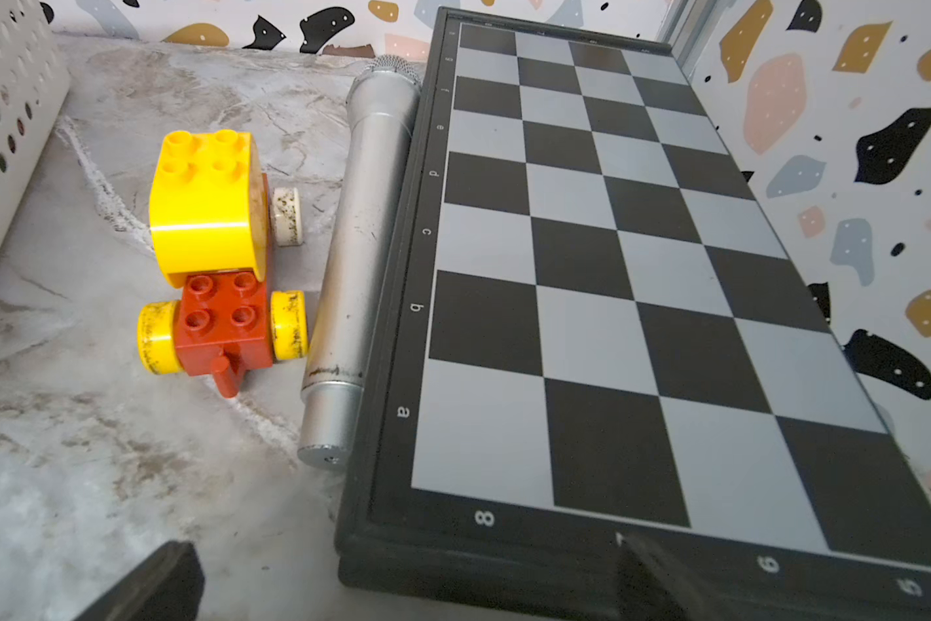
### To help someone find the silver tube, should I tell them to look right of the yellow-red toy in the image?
yes

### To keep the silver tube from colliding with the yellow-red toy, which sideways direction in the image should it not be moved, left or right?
left

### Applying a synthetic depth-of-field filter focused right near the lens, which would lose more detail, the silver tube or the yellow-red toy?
the silver tube

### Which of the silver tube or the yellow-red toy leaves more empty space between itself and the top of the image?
the yellow-red toy

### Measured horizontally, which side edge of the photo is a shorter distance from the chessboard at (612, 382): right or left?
right

